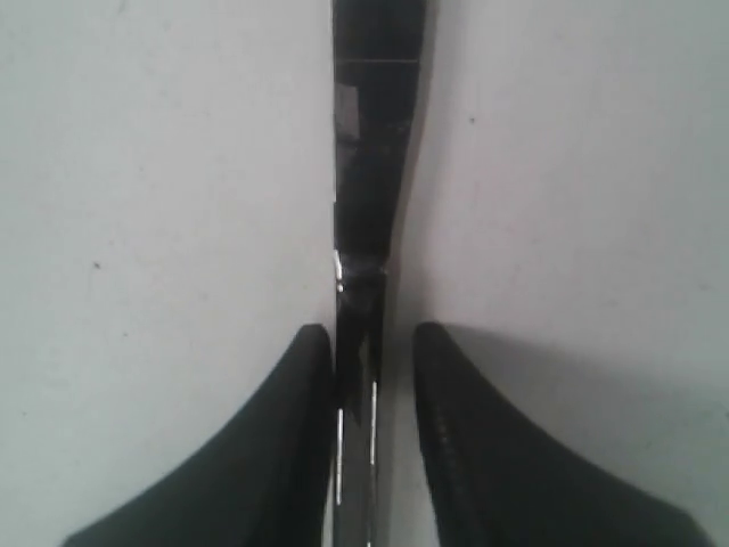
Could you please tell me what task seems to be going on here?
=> Gripping a long, shiny object
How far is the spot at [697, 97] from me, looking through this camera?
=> ~10.0 cm
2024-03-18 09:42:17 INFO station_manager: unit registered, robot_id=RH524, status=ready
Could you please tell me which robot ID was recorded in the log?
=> The recorded robot ID is RH524.
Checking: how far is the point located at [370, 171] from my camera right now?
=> ~10.9 cm
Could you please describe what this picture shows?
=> A long, dark, shiny object lies on a pale surface with a few small specks, with two dark gripper fingertips on either side of it.
